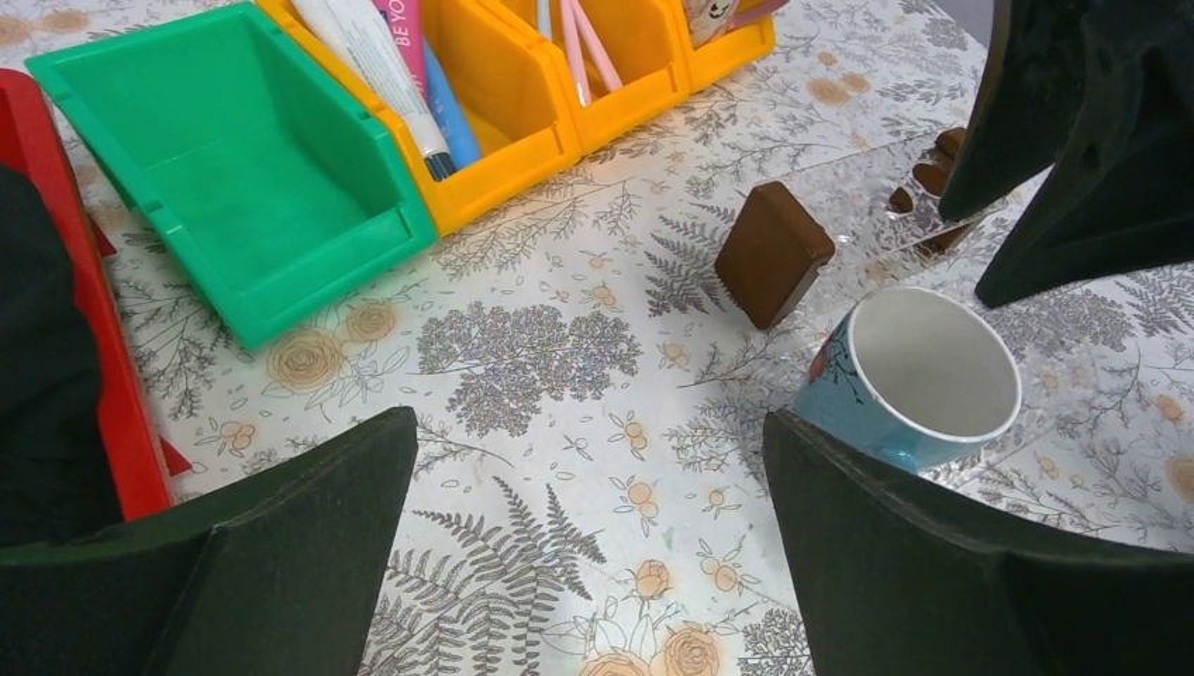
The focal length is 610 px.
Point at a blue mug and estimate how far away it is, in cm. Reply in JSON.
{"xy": [910, 390], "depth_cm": 31.9}
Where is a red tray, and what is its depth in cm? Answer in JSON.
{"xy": [31, 144], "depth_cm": 28.3}
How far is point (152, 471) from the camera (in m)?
0.222
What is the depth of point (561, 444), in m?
0.336
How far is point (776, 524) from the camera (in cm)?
33.2
